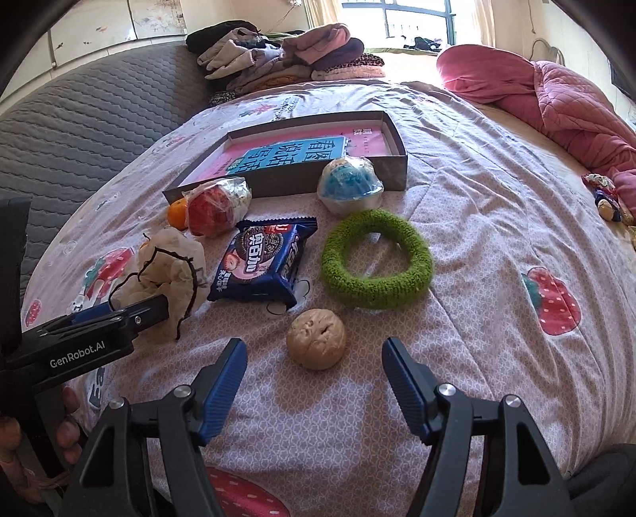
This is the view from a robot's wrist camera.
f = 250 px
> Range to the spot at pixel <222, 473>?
3.8 inches
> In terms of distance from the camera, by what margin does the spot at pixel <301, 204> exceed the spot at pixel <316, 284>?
2.4 inches
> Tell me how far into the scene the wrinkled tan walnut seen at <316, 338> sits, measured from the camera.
4.8 inches
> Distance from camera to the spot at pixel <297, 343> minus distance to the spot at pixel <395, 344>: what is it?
0.8 inches
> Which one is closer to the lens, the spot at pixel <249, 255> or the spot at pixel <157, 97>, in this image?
the spot at pixel <249, 255>
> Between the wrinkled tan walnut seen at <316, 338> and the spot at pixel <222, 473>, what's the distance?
3.8 inches
